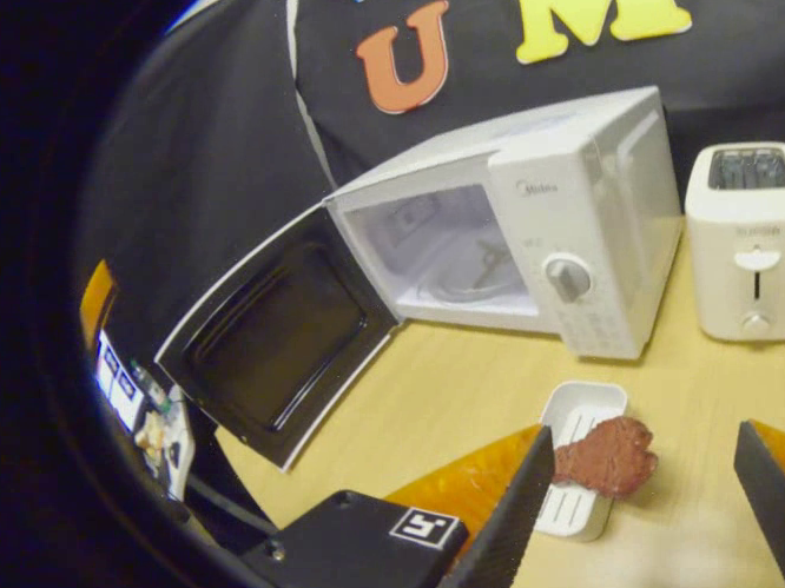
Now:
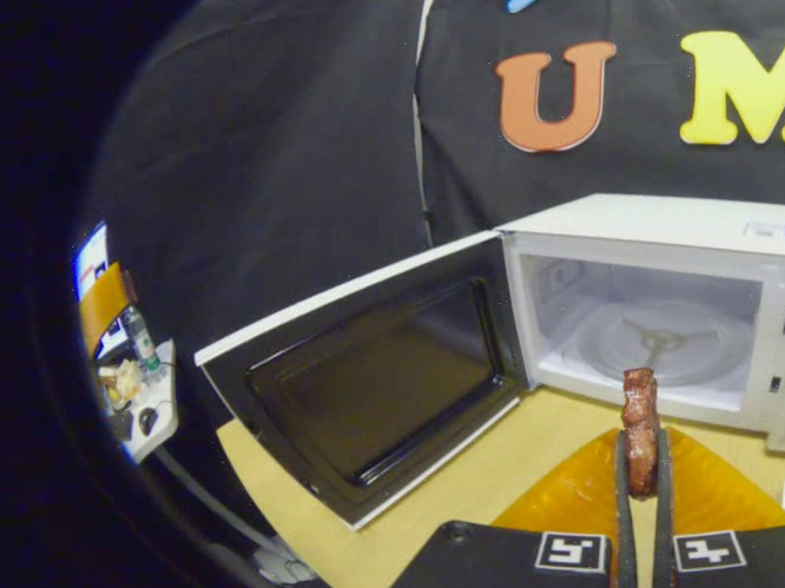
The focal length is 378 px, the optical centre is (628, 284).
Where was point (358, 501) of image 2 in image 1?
[278, 444]
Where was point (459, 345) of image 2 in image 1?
[323, 301]
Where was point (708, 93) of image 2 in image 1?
[534, 14]
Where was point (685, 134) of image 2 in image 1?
[521, 57]
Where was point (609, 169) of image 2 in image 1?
[467, 107]
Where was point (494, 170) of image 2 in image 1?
[377, 138]
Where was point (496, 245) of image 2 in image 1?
[323, 212]
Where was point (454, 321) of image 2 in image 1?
[313, 281]
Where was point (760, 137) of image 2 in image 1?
[590, 39]
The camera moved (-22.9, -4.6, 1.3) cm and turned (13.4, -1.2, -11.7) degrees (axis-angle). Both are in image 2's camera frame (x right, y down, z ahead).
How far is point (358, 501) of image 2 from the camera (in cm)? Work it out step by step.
In image 1: (278, 444)
Lens distortion: too large to triangulate
Depth by eye ≈ 23.4 cm
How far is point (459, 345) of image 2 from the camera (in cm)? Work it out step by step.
In image 1: (323, 301)
Lens distortion: too large to triangulate
Depth by eye ≈ 36.7 cm
